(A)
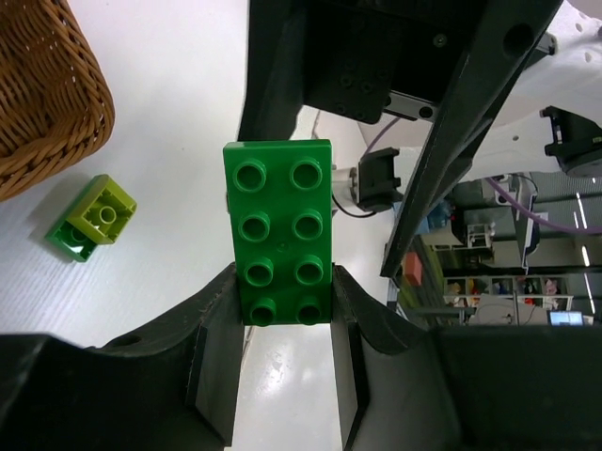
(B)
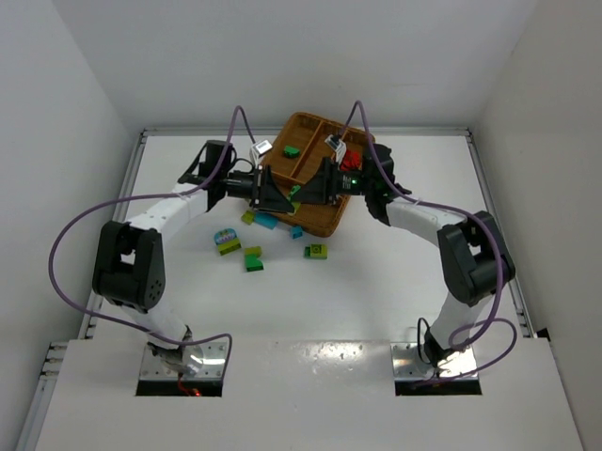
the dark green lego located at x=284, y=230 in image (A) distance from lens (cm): 11.3
